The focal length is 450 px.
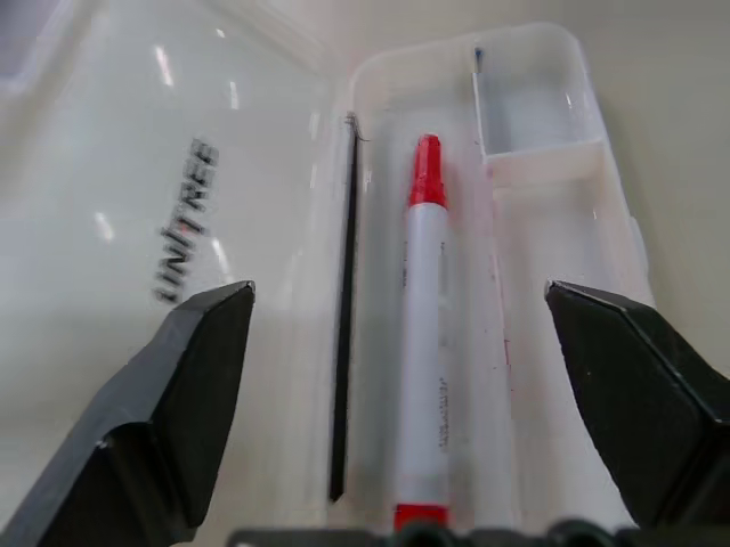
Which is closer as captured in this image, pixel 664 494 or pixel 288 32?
pixel 664 494

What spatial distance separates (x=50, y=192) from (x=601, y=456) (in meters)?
0.130

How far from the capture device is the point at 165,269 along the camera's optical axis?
116 millimetres

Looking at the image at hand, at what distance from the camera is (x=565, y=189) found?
0.150 metres

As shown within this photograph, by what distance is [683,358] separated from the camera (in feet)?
0.219

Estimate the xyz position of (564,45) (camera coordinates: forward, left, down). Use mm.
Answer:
(170, -76, -88)

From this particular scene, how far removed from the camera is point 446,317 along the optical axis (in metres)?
0.131

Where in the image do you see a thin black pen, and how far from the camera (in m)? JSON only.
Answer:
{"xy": [343, 343], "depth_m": 0.136}

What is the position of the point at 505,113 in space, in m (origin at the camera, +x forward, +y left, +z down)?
(0.171, -0.054, -0.062)

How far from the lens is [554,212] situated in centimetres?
14.8

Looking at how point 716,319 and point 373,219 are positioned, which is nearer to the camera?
point 716,319

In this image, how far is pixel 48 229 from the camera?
10.1 cm

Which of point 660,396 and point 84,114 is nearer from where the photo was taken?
point 660,396

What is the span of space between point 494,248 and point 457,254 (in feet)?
0.041

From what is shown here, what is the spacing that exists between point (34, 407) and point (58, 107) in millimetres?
73

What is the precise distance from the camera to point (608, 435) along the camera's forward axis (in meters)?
0.079

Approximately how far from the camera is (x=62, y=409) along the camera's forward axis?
0.091m

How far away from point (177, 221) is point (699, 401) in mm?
118

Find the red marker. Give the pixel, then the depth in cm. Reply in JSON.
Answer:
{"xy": [421, 343], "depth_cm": 12.9}
